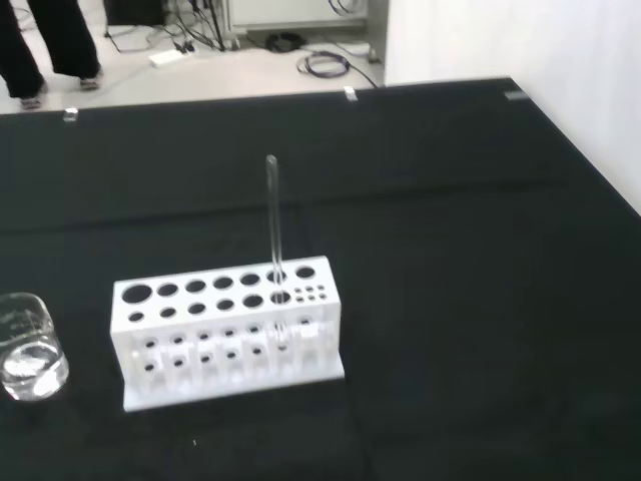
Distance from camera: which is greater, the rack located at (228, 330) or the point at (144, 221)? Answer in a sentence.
Checking the rack located at (228, 330) against the point at (144, 221), the farther from the camera turns out to be the point at (144, 221).
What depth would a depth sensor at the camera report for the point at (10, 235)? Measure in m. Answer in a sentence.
From the lens, the point at (10, 235) is about 0.830 m away.
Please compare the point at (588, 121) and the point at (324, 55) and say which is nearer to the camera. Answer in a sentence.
Comparing how far the point at (588, 121) and the point at (324, 55) are from the camera, the nearer is the point at (588, 121).
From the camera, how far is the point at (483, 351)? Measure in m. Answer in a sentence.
Looking through the camera, the point at (483, 351) is about 0.696 m away.
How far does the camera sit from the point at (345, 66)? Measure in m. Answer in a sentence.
The camera sees the point at (345, 66) at a depth of 2.847 m.
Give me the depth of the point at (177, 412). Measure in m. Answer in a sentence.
The range from the camera to the point at (177, 412) is 0.629 m.
